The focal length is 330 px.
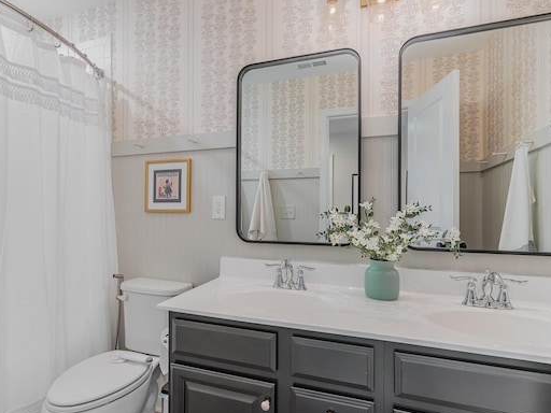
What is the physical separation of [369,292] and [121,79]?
6.03 ft

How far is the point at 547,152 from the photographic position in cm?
132

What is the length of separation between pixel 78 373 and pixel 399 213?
155cm

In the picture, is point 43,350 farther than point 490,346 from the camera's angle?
Yes

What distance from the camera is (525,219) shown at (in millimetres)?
1338

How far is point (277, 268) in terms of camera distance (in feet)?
5.19

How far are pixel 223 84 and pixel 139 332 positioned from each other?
139 cm

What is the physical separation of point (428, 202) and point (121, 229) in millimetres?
1676

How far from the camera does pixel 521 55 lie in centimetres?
135

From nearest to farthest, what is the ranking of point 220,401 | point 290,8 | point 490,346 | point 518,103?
point 490,346 < point 220,401 < point 518,103 < point 290,8

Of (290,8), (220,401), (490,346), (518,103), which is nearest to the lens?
(490,346)

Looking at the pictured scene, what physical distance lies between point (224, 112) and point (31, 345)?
1.43m

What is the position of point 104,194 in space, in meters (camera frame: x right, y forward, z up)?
(-0.98, 1.81, 0.07)

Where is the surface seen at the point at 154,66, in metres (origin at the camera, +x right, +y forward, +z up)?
(-0.71, 1.88, 0.82)

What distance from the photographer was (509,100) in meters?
1.36

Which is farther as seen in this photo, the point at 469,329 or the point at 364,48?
the point at 364,48

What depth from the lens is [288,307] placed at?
1.41 meters

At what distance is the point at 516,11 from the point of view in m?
1.37

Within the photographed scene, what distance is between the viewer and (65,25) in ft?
6.86

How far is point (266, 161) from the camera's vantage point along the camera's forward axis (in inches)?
65.3

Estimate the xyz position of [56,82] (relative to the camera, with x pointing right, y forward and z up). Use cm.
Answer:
(-106, 152, 60)

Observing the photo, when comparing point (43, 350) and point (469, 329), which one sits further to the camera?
point (43, 350)

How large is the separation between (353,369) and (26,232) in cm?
142
